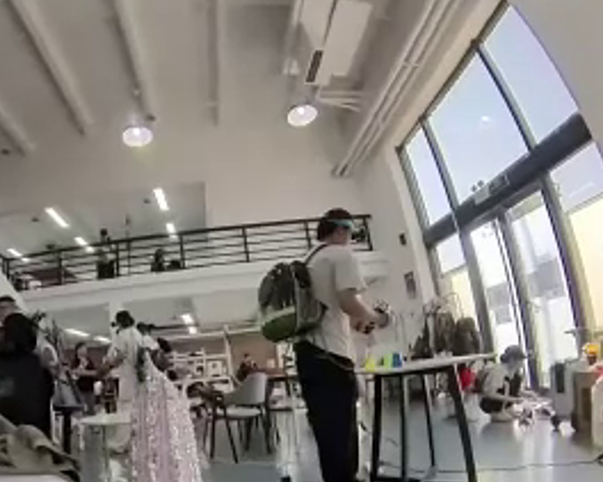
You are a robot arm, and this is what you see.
Point (71, 225) is at a depth of 5.8 m.
Point (462, 327) is at a depth of 4.9 m.
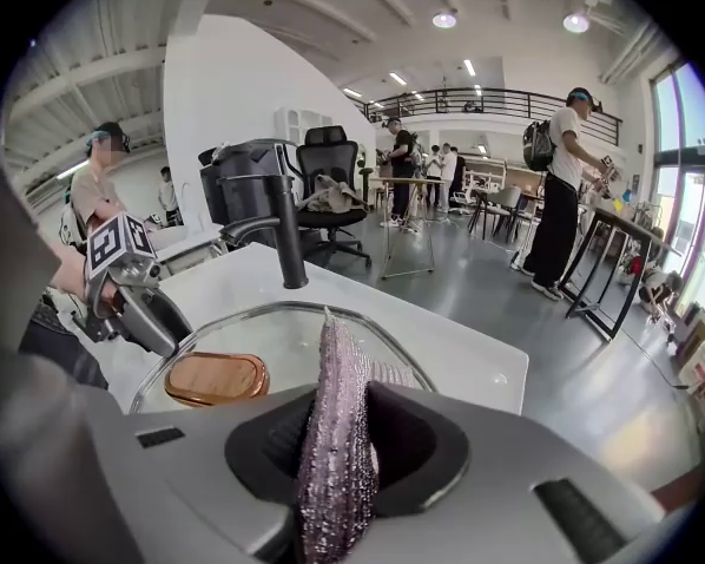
Point (452, 198) is at a depth of 3.8 m.
